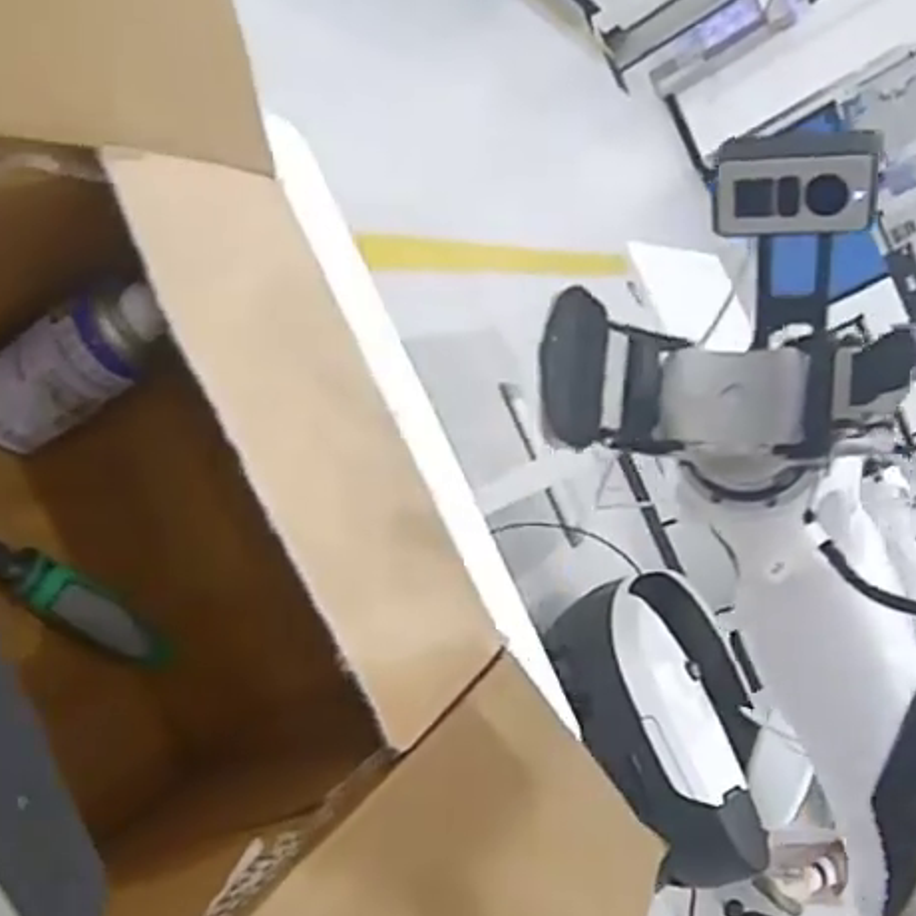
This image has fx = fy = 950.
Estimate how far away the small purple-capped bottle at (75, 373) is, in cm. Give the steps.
Real size ≈ 4.3 cm
Opposite edges: (35, 321), (103, 408)
Size in pixels = √((103 - 35)² + (408 - 321)²) = 110 px
Depth = focal length · real size / size in pixels = 950 · 4.3 / 110 = 37.1 cm
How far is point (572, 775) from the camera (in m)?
0.419
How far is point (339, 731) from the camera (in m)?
0.400
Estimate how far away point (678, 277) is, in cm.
184.1
